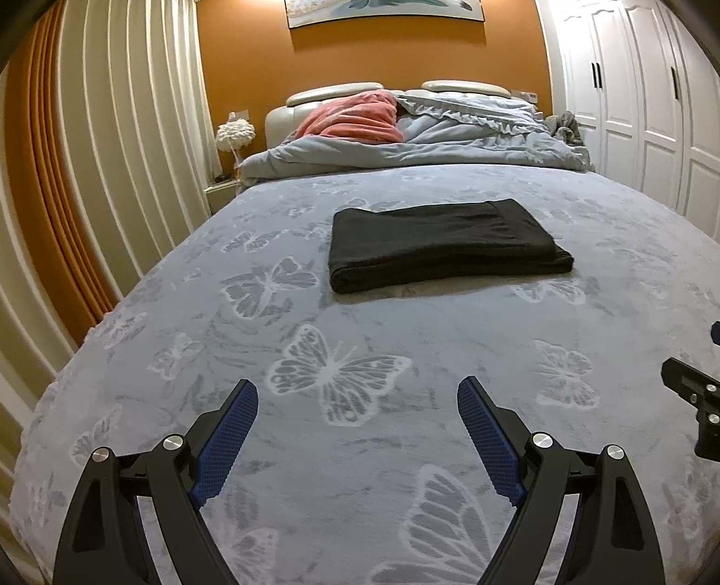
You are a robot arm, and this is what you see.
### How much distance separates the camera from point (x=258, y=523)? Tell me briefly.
Seen from the camera, point (x=258, y=523) lies at a depth of 134 millimetres.

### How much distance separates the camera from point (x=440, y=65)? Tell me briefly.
Seen from the camera, point (x=440, y=65) lies at a depth of 1572 millimetres.

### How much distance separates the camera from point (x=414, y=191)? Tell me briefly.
Seen from the camera, point (x=414, y=191) lies at a depth of 693 millimetres.

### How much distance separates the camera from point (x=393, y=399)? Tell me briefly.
Seen from the camera, point (x=393, y=399) lies at a depth of 214 millimetres.

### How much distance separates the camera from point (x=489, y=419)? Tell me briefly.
Seen from the camera, point (x=489, y=419) lies at a depth of 83 millimetres.

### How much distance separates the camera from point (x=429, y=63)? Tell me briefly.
Seen from the camera, point (x=429, y=63) lies at a depth of 1569 millimetres.

